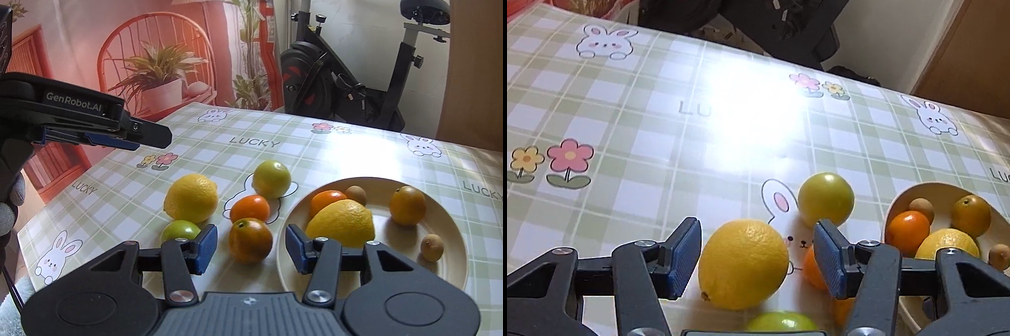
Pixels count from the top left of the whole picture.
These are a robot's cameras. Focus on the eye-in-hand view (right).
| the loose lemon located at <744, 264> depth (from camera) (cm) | 21.1 |
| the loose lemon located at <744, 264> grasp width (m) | 0.053 |
